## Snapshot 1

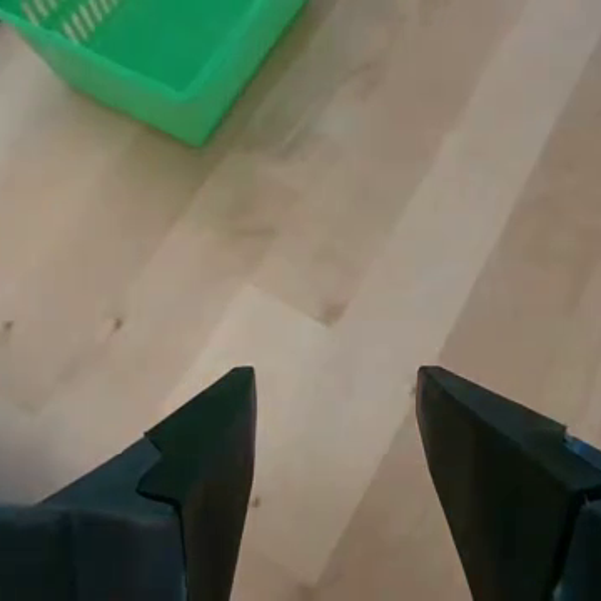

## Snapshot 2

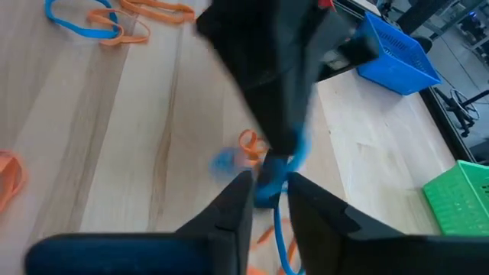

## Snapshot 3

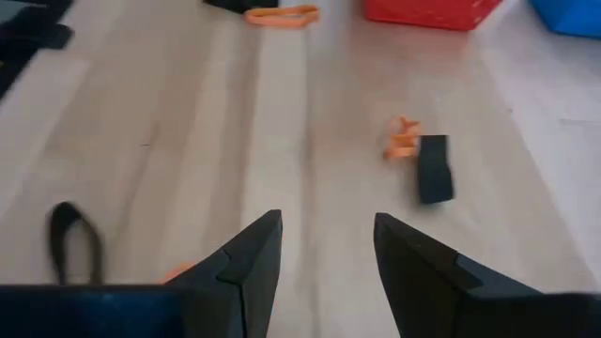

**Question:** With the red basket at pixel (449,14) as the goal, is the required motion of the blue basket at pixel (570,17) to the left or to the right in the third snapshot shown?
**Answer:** Left

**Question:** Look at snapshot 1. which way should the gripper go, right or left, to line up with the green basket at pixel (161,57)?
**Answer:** Left

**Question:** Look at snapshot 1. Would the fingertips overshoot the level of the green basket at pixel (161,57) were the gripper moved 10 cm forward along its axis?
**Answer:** No

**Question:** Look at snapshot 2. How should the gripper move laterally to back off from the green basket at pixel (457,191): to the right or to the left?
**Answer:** Left

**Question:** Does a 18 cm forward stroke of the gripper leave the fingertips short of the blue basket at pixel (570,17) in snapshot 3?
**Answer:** Yes

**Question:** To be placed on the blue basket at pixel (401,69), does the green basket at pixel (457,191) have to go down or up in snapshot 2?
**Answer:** Up

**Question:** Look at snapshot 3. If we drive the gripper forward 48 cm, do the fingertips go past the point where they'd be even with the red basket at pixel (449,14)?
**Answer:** Yes

